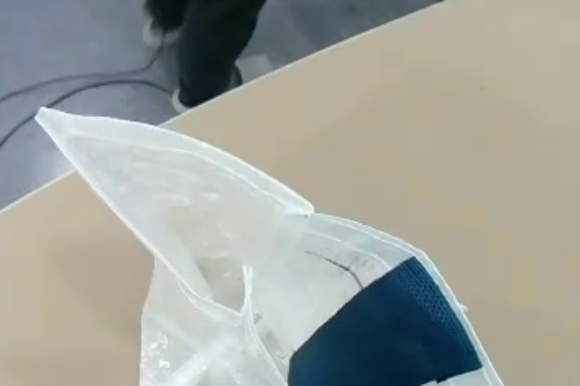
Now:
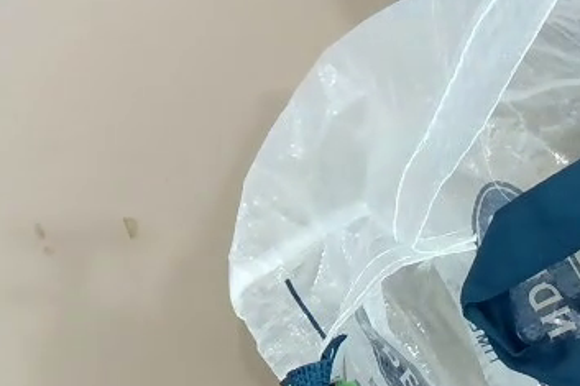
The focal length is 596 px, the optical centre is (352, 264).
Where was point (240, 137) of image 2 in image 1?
out of view
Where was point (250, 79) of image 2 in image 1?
[77, 380]
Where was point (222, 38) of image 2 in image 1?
[44, 343]
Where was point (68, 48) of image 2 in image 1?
out of view
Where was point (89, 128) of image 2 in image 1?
out of view
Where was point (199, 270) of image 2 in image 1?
out of view
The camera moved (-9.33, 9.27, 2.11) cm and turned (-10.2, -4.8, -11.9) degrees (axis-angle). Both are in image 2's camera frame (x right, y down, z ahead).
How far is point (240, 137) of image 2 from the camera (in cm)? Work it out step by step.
Same point in image 1: out of view, so can't triangulate
Estimated depth ≈ 36.4 cm
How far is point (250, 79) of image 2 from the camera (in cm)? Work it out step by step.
Same point in image 1: (77, 380)
Lens distortion: too large to triangulate
Estimated depth ≈ 36.5 cm
